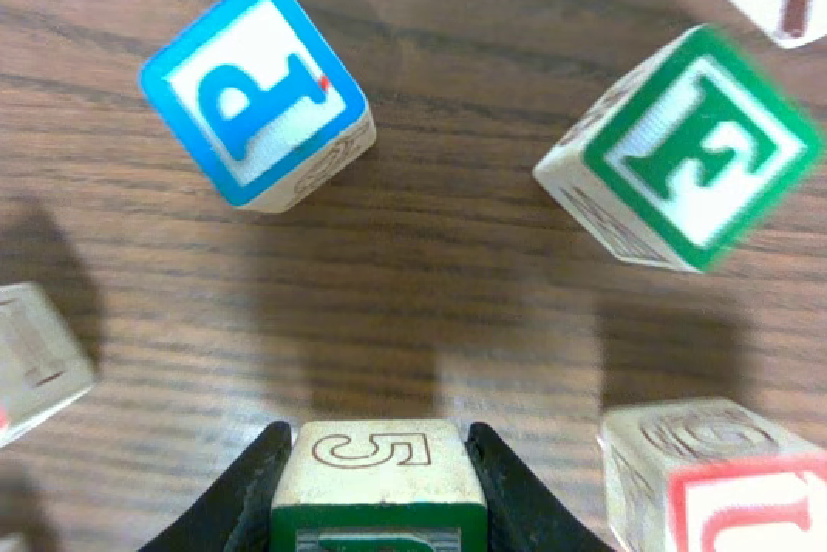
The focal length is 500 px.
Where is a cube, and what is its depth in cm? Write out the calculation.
Position in the image: (255, 96)
Edge pixels: (190, 154), (329, 48)
Size in the image = sqrt((329 - 190)**2 + (154 - 48)**2) = 175 px
Actual size ~ 2.9 cm
Distance from the camera = focal length * actual size / size in the image = 500 * 2.9 / 175 = 8.3 cm
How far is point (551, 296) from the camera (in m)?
0.115
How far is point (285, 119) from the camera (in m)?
0.084
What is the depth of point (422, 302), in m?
0.117
